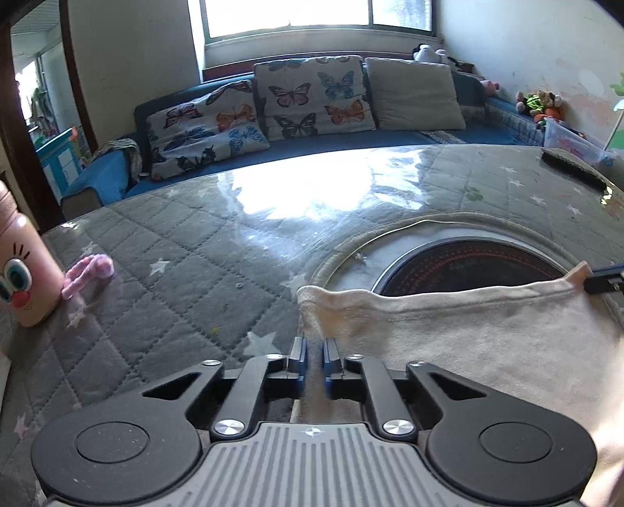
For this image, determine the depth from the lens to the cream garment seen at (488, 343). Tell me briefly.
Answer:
6.2 inches or so.
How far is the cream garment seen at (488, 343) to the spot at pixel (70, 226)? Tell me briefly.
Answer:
Around 20.5 inches.
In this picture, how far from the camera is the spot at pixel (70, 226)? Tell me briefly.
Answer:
Close to 12.6 inches.
